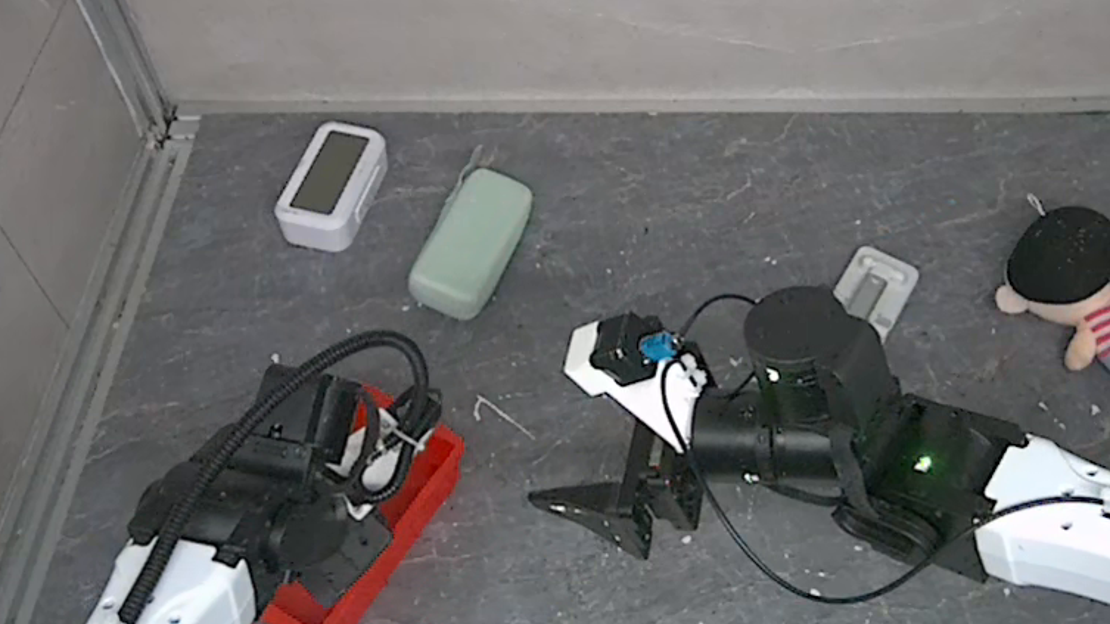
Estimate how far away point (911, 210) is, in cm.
114.7
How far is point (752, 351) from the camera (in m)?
0.58
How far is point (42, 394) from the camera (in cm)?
105.4
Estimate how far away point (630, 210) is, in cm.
114.4
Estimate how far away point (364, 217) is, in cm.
112.1
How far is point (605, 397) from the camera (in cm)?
61.3
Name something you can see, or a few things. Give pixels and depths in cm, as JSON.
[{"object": "white digital clock", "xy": [338, 176], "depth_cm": 111.6}]
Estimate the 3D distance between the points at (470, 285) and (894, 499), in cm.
55.0
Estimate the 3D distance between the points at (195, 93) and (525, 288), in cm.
49.5
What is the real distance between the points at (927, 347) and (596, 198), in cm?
37.2
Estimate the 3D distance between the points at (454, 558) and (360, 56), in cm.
57.0
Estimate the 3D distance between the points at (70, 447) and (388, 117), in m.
0.47
